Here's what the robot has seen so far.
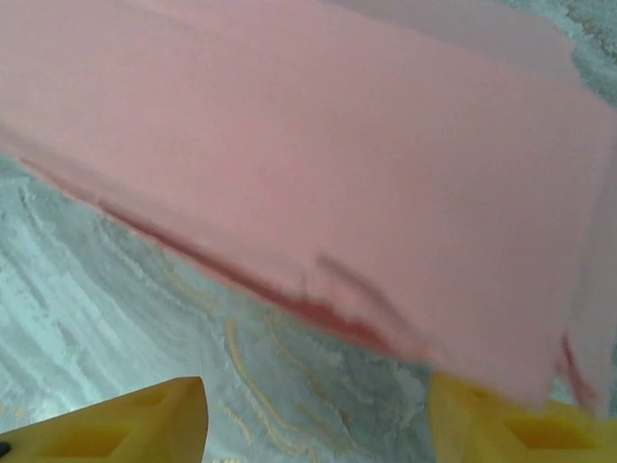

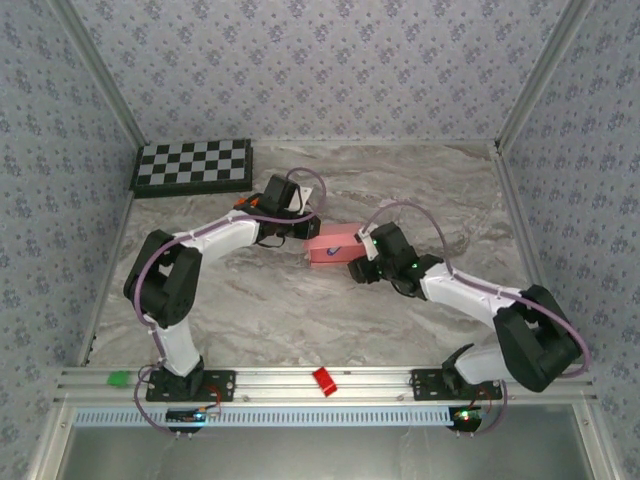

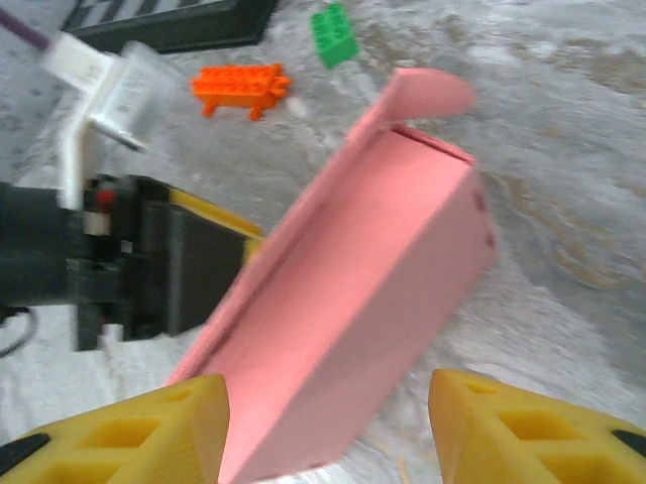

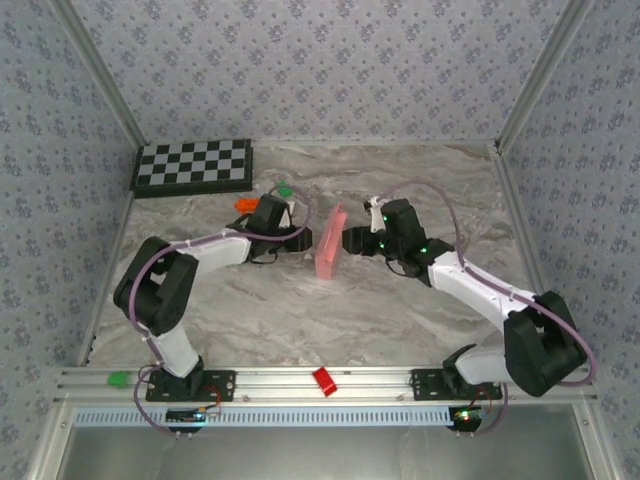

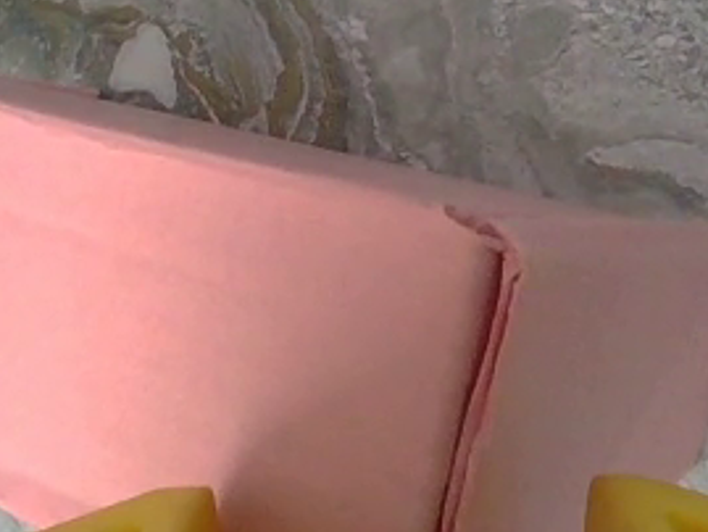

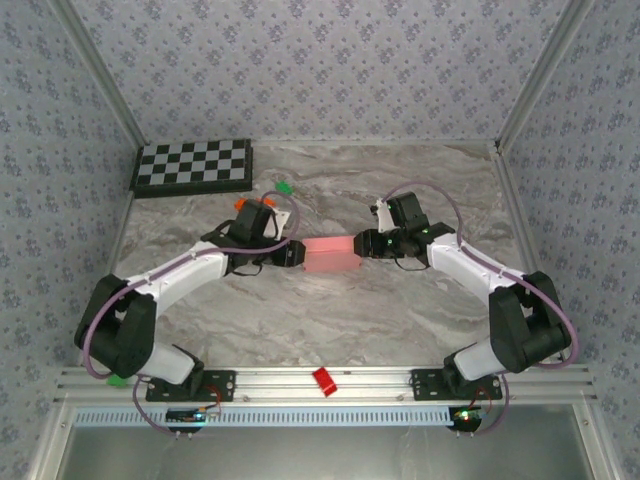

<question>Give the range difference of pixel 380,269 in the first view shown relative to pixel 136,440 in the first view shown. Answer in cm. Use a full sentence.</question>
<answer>Taking pixel 136,440 in the first view shown as the reference, pixel 380,269 in the first view shown is farther away by 6.6 cm.</answer>
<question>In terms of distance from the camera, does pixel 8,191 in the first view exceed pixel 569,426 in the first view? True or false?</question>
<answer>true</answer>
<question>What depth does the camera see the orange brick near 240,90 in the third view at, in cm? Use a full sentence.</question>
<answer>The camera sees the orange brick near 240,90 in the third view at a depth of 35.2 cm.</answer>
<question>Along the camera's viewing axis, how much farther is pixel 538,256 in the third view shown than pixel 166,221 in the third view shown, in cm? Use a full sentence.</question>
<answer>Taking pixel 166,221 in the third view shown as the reference, pixel 538,256 in the third view shown is farther away by 4.2 cm.</answer>
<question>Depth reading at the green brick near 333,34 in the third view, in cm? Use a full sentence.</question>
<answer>The z-distance from the camera to the green brick near 333,34 in the third view is 32.4 cm.</answer>
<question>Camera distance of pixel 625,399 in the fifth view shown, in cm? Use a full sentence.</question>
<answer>Looking through the camera, pixel 625,399 in the fifth view shown is about 12.0 cm away.</answer>
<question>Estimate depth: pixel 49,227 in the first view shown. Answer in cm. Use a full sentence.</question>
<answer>Looking through the camera, pixel 49,227 in the first view shown is about 18.1 cm away.</answer>
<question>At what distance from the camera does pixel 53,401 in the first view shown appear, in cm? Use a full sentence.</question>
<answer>The estimated depth of pixel 53,401 in the first view shown from the camera is 16.3 cm.</answer>
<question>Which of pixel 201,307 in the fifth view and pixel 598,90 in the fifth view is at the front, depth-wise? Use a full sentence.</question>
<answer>Measured from the camera, the closer of pixel 201,307 in the fifth view and pixel 598,90 in the fifth view is pixel 201,307 in the fifth view.</answer>
